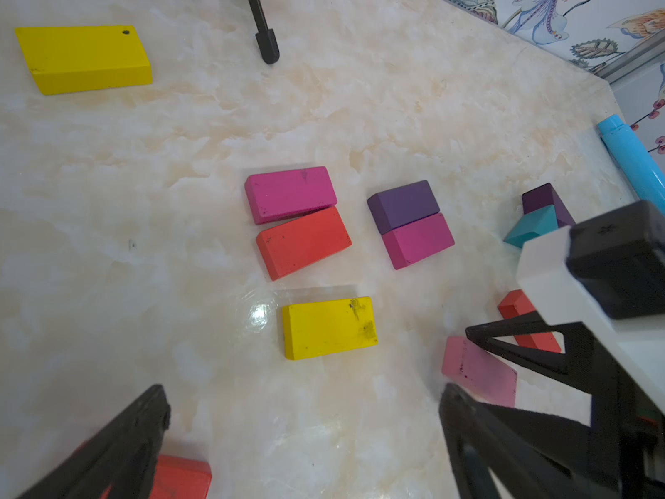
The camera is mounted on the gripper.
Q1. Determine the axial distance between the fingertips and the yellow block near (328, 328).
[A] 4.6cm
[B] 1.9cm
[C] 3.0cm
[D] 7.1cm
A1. [D]

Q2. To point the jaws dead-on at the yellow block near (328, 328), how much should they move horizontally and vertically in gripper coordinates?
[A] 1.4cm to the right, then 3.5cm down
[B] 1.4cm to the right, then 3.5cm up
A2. [A]

